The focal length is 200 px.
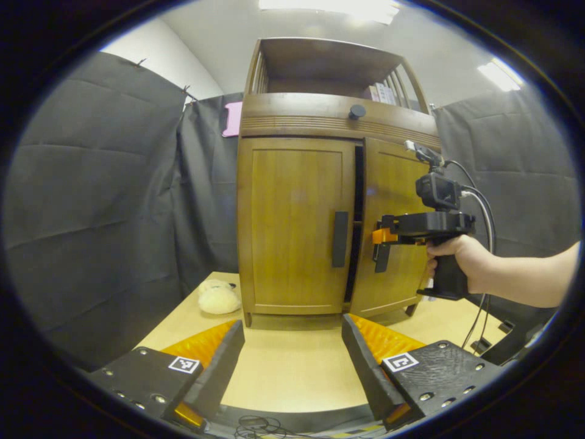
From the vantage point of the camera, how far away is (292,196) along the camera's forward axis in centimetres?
50.2

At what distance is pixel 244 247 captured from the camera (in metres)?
0.530

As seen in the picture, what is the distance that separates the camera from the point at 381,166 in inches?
17.84

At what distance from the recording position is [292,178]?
494 mm

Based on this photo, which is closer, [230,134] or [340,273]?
[340,273]

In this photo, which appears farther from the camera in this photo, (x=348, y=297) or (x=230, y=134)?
(x=230, y=134)

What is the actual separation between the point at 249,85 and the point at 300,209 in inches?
19.86

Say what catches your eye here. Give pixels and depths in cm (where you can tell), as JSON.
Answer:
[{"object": "shoe cabinet", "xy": [323, 183], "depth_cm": 49.6}, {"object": "worktop", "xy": [292, 372]}]

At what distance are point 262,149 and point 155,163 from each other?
97.8 cm

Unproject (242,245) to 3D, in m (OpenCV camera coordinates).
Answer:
(-0.139, 0.082, 0.529)

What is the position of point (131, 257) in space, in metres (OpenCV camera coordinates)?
(-0.912, 0.241, 0.807)

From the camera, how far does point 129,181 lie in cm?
80.0

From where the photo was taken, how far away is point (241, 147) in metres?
0.478

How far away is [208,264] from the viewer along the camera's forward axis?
50.59 inches

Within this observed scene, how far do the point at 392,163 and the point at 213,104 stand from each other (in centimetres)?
141.7

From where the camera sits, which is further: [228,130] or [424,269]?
[228,130]

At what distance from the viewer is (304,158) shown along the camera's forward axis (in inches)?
19.04

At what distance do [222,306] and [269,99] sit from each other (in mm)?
812
